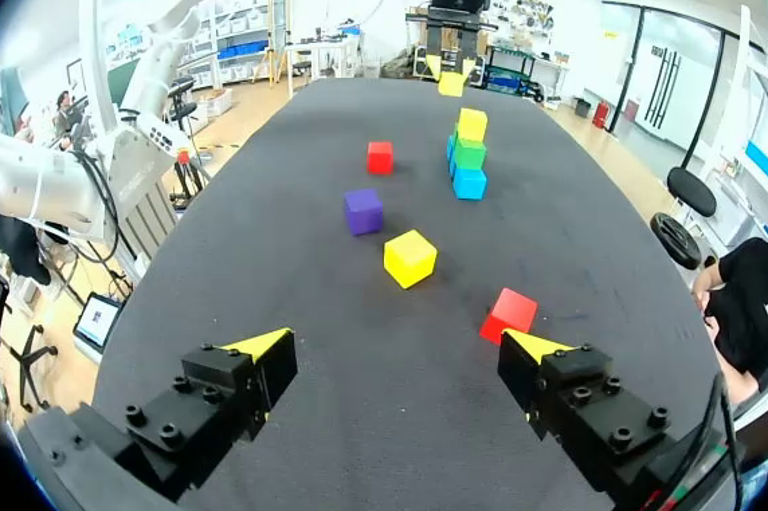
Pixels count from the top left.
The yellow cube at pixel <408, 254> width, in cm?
4.0 centimetres
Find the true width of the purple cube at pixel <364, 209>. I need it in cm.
3.2 centimetres
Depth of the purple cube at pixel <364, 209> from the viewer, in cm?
25.3 centimetres
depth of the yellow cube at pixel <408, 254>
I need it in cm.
21.7 centimetres
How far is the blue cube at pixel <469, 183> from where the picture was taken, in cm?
31.7 centimetres
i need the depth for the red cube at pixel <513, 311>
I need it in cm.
18.5 centimetres
